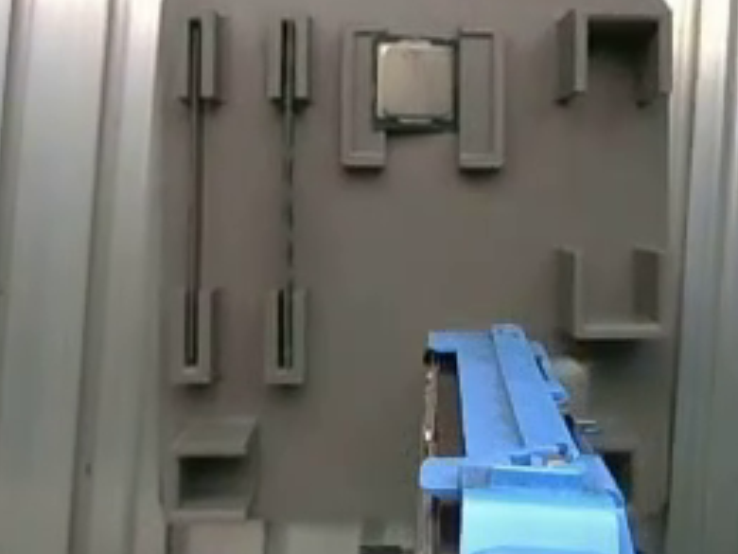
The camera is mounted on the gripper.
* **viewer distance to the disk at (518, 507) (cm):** 13
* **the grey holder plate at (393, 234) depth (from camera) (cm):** 46
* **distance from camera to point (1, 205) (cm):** 46
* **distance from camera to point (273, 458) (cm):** 46
